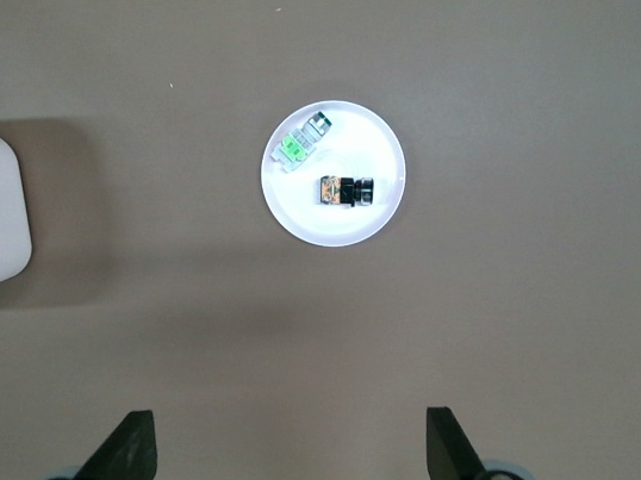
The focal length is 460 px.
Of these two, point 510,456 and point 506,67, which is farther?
point 510,456

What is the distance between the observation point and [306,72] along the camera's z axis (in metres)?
0.590

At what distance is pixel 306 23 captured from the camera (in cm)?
58.1

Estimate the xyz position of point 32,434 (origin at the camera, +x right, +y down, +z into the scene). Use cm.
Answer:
(-42.9, 29.0, 67.6)

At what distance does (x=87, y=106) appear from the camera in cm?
60.6

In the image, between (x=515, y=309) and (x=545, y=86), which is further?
(x=515, y=309)

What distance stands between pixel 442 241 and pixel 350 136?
0.183 m

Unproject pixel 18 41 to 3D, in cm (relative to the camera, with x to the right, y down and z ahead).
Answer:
(-39.2, -25.8, 59.8)

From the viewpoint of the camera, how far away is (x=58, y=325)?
0.651 meters

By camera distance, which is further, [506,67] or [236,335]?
[236,335]

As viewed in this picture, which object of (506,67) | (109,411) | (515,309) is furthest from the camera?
(109,411)

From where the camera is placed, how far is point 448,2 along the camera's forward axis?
0.571 m

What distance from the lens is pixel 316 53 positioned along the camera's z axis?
58.6 cm

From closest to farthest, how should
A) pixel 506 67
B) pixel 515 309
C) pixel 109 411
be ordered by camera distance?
pixel 506 67 → pixel 515 309 → pixel 109 411

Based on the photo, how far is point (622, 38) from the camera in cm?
56.8

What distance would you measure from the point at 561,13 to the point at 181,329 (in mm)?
641

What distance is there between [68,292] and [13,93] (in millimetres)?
275

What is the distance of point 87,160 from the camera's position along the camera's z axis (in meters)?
0.616

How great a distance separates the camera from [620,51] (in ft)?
1.871

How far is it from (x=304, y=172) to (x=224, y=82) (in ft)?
0.502

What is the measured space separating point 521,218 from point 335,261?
0.822 feet

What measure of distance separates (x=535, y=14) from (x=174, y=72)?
458 millimetres

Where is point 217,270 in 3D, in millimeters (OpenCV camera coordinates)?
(-141, 43, 630)
